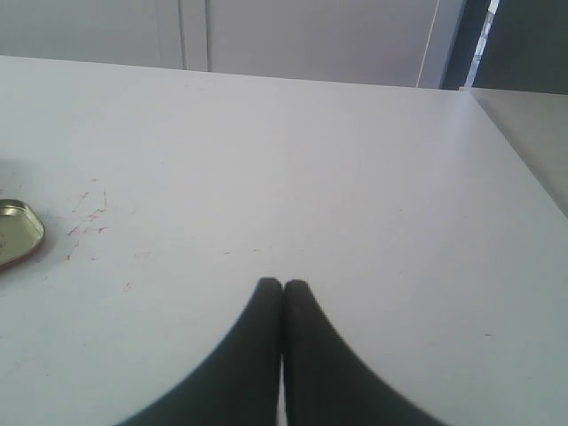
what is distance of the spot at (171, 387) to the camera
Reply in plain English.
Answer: In camera coordinates, the spot at (171, 387) has a depth of 26.5 cm.
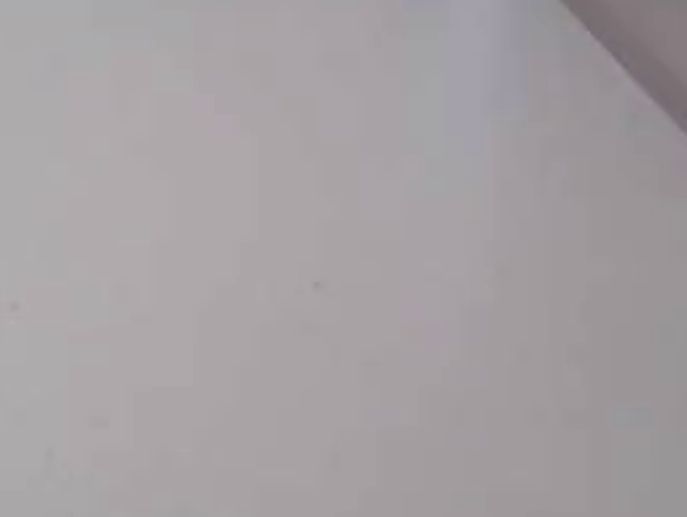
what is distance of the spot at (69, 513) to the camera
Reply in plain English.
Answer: In camera coordinates, the spot at (69, 513) has a depth of 33.9 cm.
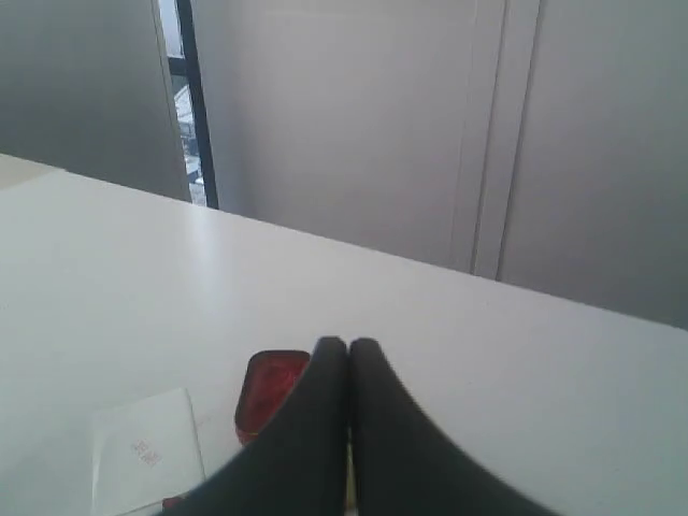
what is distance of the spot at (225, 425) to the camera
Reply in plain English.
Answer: In camera coordinates, the spot at (225, 425) has a depth of 59.7 cm.
